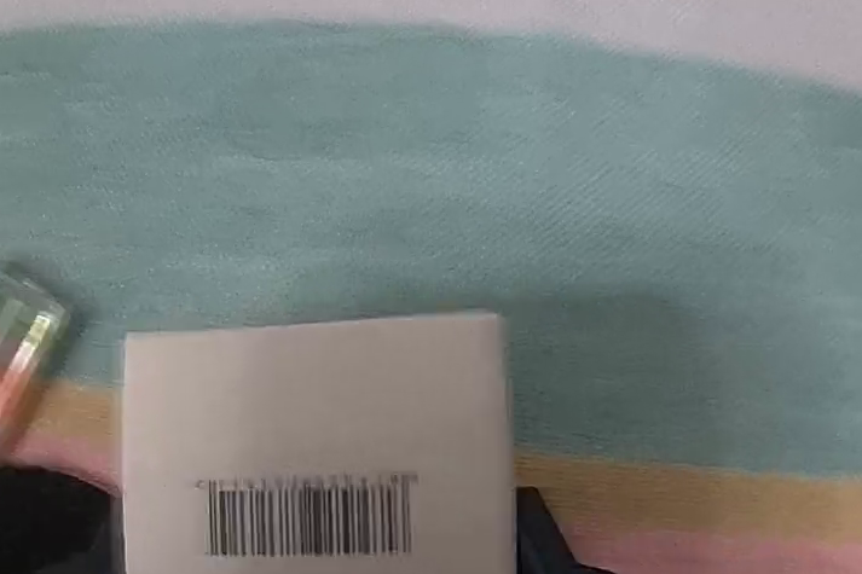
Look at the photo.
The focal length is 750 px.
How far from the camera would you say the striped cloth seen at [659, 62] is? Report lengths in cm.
13.8 centimetres
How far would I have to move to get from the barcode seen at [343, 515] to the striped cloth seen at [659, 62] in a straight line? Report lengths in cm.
11.3 centimetres
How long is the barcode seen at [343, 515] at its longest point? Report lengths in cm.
2.6 centimetres
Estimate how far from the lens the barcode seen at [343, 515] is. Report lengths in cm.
8.9 centimetres
